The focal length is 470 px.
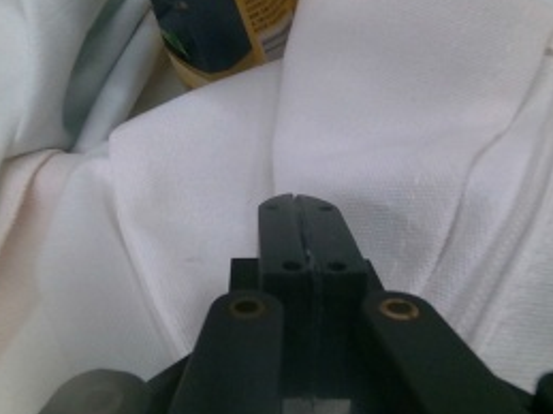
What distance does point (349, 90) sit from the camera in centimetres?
12.0

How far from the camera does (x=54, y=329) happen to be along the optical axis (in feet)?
0.409

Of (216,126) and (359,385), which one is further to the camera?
(216,126)

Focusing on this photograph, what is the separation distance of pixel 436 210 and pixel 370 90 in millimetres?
38

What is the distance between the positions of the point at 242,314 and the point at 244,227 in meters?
0.044

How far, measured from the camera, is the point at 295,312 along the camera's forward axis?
7.9 cm

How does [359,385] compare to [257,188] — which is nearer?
[359,385]

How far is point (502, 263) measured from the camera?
9.5 cm

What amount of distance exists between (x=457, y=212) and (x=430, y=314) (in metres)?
0.032

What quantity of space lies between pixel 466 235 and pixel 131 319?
0.078m

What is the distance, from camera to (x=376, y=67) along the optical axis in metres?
0.119

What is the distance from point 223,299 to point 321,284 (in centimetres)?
1.7

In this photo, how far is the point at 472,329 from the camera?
94mm

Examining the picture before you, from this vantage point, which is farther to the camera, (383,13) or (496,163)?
(383,13)

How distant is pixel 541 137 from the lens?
0.328ft

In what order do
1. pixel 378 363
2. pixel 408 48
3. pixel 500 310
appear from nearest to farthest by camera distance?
pixel 378 363 < pixel 500 310 < pixel 408 48

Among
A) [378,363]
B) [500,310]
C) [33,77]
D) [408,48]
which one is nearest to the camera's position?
[378,363]

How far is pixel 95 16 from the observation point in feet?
0.560

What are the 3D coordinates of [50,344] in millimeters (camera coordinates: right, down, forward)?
(-62, 38, 124)

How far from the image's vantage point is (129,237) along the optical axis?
11.2cm

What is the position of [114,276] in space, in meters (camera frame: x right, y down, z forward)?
(-0.041, 0.017, 0.115)

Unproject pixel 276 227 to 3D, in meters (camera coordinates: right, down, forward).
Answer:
(0.000, 0.004, 0.090)

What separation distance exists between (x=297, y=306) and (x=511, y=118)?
65 millimetres
